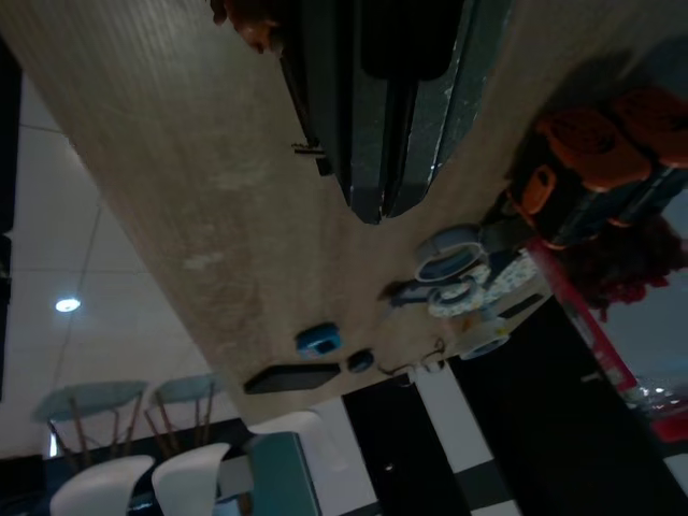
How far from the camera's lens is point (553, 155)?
1.113 feet

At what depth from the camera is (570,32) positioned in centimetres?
28.2

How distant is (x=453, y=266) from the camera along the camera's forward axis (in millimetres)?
524

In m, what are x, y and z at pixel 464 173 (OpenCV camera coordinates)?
(0.110, -0.085, 0.386)

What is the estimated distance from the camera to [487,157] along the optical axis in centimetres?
37.4

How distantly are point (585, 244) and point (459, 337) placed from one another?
1.333ft

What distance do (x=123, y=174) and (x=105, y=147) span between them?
23 millimetres

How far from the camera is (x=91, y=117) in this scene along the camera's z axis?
0.217 m

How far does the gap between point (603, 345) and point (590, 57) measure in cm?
28.2

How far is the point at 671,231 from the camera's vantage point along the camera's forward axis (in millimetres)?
422

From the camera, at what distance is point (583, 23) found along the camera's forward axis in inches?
11.00

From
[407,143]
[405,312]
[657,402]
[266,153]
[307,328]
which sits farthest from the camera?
[405,312]

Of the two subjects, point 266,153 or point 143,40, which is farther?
point 266,153

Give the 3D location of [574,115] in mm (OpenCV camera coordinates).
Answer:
(190, -125, 347)

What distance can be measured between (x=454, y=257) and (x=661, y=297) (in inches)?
8.33

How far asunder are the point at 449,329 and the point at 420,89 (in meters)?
0.836

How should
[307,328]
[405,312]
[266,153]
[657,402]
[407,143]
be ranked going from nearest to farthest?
1. [407,143]
2. [266,153]
3. [657,402]
4. [307,328]
5. [405,312]

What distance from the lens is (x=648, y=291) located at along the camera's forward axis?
41.5cm

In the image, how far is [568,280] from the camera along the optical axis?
46.5 centimetres

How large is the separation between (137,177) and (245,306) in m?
0.225

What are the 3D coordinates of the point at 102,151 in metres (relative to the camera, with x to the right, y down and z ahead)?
(-0.135, -0.065, 0.236)

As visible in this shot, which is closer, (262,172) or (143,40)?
(143,40)

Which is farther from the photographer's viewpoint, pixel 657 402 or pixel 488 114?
pixel 657 402
